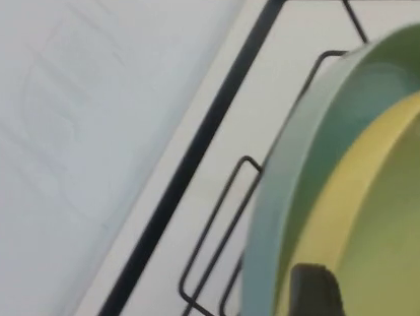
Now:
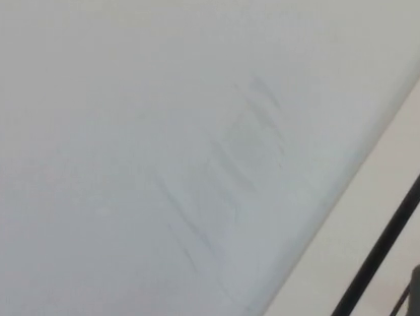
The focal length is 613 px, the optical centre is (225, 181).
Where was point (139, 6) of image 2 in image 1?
out of view
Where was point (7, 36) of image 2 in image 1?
out of view
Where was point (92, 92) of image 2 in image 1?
out of view
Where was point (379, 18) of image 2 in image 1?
out of view
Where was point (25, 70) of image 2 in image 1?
out of view
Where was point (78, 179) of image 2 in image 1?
out of view
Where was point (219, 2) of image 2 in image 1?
out of view
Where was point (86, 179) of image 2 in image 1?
out of view
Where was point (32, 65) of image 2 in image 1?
out of view
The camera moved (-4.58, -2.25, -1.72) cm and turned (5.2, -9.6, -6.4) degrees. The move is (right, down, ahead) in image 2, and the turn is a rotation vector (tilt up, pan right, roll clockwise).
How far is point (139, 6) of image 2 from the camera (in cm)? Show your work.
In image 1: out of view, so can't triangulate
Estimated depth: about 40.6 cm
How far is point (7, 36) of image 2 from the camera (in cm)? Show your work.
In image 1: out of view, so can't triangulate
Estimated depth: about 36.2 cm
